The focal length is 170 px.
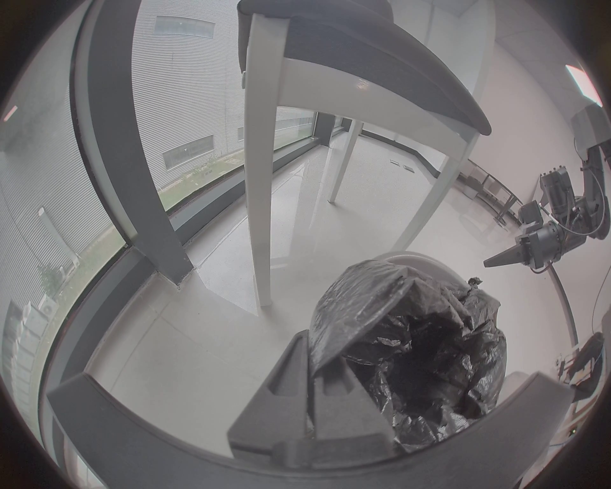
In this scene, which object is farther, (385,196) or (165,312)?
(385,196)

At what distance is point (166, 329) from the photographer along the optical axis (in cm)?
26.7

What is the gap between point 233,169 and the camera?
582 millimetres

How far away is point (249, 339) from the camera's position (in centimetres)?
30.0

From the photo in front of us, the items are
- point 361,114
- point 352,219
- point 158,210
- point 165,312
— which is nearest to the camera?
point 361,114

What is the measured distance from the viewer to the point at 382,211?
28.12 inches

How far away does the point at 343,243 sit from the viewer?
0.522 meters

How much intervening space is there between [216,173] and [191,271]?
353mm

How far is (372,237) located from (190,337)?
0.612m

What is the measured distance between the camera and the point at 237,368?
258mm

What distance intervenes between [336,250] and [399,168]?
1367mm

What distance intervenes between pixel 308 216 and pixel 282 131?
0.580m

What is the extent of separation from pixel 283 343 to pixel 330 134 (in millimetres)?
1464

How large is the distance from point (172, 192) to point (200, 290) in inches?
11.69

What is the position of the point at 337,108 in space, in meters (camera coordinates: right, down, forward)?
(0.029, -0.124, 0.122)

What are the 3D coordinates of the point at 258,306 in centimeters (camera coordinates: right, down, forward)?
(-10.5, 13.9, 35.0)

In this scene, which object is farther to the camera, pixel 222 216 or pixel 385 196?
pixel 385 196

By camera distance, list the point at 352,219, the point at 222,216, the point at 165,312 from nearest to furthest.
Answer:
1. the point at 165,312
2. the point at 222,216
3. the point at 352,219

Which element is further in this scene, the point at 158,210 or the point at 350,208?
the point at 350,208

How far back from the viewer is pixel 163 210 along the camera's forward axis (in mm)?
248

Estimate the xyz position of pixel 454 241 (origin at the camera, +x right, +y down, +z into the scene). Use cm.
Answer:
(82.0, -1.7, 70.9)

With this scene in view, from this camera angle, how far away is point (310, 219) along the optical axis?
1.842ft

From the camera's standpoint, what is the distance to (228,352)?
27.4cm
